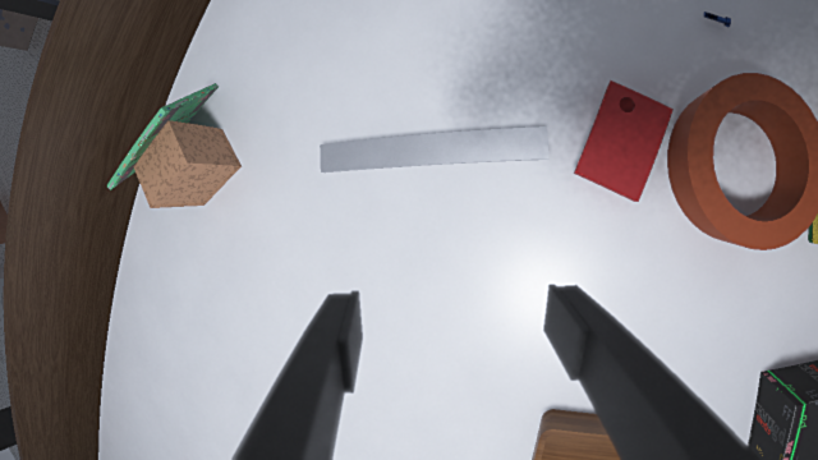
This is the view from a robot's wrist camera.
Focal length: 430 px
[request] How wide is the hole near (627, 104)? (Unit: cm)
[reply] 1.1
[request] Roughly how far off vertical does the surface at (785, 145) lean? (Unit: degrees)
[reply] 0
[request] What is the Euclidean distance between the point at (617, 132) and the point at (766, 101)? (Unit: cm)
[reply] 10.6
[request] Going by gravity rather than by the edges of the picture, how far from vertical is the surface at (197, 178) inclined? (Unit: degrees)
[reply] 0
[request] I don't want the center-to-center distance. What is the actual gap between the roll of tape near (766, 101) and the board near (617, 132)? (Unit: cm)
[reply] 0.8
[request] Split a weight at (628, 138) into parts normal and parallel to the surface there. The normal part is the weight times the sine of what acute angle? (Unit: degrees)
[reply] 90
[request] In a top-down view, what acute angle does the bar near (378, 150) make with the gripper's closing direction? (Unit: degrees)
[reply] 1
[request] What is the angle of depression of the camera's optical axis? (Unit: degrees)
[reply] 71
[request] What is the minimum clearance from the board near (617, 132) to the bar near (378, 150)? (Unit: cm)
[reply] 2.0
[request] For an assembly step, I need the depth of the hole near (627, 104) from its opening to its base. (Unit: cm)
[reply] 0.8
